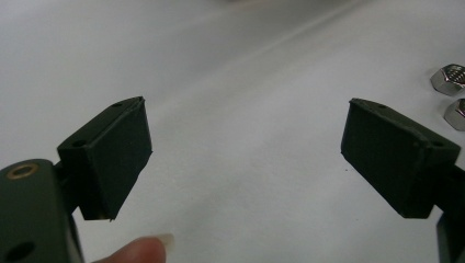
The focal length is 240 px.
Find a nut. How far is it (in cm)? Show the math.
Location: (448, 79)
Endpoints: (448, 66), (448, 94)
Size in pixels = 94 - 66 = 28 px
Physical size ≈ 2.1 cm
Distance from the camera = focal length × physical size / size in pixels = 240 × 2.1 / 28 = 18.0 cm
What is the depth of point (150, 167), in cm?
16.4
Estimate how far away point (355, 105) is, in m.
0.09
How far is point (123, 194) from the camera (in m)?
0.08
